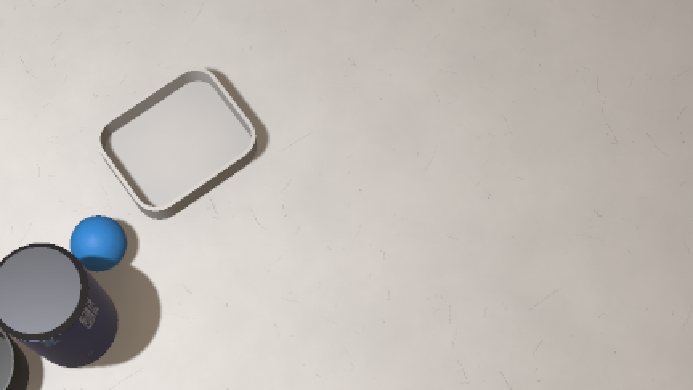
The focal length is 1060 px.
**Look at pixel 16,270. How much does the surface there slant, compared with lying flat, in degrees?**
0

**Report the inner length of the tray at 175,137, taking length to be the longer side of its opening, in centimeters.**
10

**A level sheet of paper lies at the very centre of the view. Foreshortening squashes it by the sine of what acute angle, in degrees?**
72

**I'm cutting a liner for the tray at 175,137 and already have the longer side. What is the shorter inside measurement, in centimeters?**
8

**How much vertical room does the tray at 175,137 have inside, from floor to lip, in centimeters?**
2

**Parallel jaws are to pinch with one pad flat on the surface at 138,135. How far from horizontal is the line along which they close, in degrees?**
90

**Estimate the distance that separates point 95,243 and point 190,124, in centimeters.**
13

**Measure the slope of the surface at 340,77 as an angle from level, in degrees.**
0

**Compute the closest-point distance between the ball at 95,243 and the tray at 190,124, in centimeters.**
2

